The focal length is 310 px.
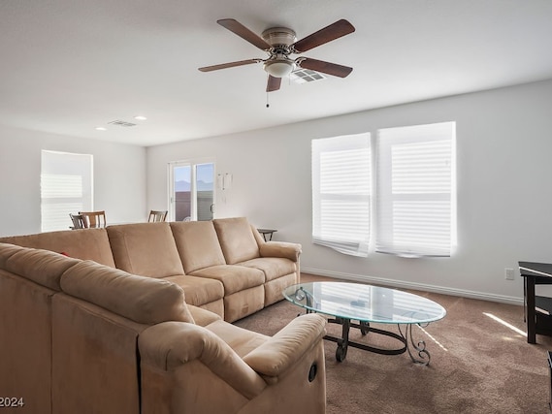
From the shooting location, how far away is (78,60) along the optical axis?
2834 millimetres

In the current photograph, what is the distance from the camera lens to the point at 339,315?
84.1 inches

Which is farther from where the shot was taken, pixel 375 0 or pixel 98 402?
pixel 375 0

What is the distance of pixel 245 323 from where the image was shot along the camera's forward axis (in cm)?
298

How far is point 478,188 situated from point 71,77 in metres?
4.68

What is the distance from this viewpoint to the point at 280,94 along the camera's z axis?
12.4 feet

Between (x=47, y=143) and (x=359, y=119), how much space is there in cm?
554

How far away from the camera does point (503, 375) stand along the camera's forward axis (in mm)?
2066

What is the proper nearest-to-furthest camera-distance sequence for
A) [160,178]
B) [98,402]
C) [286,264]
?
[98,402]
[286,264]
[160,178]

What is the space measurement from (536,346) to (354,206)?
2546 millimetres

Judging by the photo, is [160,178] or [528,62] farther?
[160,178]

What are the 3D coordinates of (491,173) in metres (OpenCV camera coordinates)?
(2.52, -0.40, 3.60)

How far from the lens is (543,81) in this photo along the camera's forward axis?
3.31 meters

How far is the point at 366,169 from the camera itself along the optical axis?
4434mm

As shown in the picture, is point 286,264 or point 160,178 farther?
point 160,178

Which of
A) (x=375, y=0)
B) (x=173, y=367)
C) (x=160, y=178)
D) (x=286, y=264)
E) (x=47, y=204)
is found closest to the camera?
(x=173, y=367)

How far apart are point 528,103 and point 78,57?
15.0 feet

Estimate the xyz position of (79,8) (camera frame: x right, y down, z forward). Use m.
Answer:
(-1.30, -1.31, 2.06)

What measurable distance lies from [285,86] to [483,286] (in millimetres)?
3309

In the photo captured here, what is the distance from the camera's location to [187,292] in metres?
2.47

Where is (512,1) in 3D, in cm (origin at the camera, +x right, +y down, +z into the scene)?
(153, -133, 198)

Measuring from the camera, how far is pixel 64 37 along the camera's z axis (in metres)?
2.43

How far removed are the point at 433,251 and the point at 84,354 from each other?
3881 millimetres
